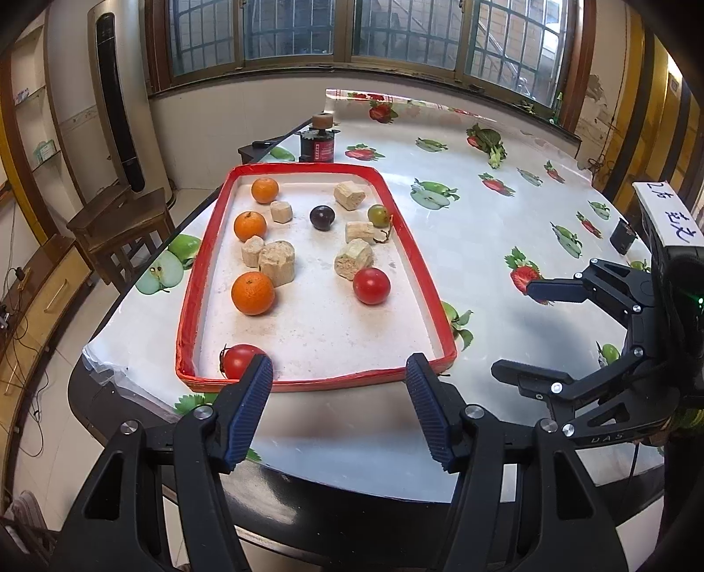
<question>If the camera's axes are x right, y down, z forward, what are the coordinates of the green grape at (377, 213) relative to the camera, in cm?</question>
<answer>(4.5, -8.5, 30.0)</answer>
